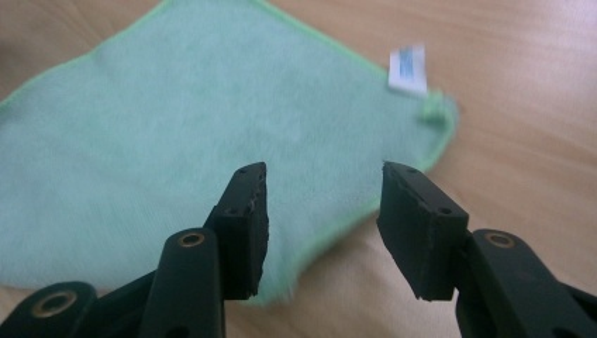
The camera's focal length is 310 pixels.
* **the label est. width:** 2.2cm.
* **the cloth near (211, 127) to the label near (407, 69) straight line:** 13.0cm.
